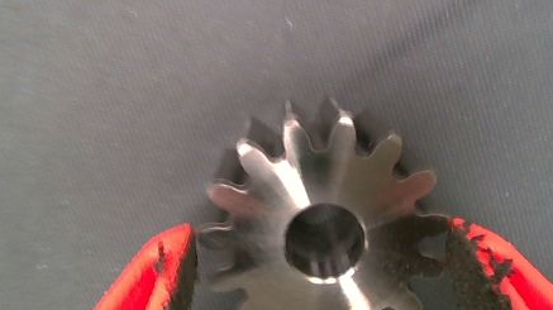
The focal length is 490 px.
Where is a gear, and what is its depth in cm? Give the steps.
Location: (341, 258)
Endpoints: (217, 181), (408, 276)
Apparent size = √((408 - 217)² + (276 - 181)²) = 213 px
True size ≈ 4.3 cm
Depth = focal length × true size / apparent size = 490 × 4.3 / 213 = 9.9 cm
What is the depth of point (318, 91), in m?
0.12
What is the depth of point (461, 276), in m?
0.08
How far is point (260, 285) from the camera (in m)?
0.10
